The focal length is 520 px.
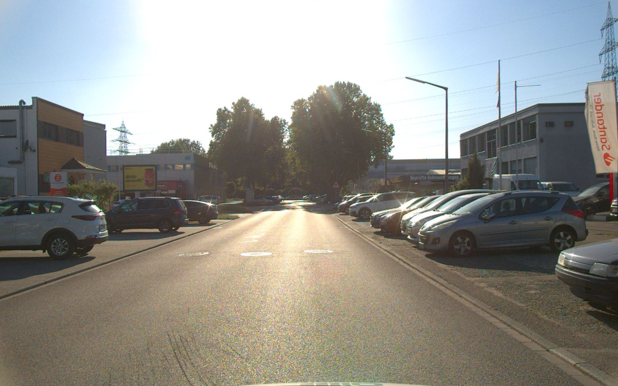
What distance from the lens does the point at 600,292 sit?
620 centimetres

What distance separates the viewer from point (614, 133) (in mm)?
23159

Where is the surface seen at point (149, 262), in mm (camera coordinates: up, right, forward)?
(-1806, -4272, 13504)

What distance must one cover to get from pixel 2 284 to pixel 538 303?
9637mm

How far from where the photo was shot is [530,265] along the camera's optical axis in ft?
36.6

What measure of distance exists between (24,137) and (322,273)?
3683 cm

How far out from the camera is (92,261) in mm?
13800

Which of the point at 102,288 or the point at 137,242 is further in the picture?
the point at 137,242

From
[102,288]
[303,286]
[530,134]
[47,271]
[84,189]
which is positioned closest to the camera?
[303,286]

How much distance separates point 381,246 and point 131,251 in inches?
312

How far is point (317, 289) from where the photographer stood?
8.65m

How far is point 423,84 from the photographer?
35.5m

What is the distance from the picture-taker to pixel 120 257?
48.1 feet

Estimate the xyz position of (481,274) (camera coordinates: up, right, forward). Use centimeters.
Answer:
(-156, 323, 1002)

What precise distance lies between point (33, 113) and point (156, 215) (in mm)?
21434

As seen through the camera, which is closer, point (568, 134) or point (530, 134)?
point (568, 134)

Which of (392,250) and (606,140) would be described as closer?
(392,250)

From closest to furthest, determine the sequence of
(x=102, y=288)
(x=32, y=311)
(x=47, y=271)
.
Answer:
1. (x=32, y=311)
2. (x=102, y=288)
3. (x=47, y=271)

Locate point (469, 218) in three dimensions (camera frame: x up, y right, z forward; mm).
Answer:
(-682, 3851, 12842)

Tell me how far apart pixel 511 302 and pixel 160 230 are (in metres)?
19.9

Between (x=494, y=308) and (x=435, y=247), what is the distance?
5.86 m

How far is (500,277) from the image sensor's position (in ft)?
31.8

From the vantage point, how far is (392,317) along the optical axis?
257 inches
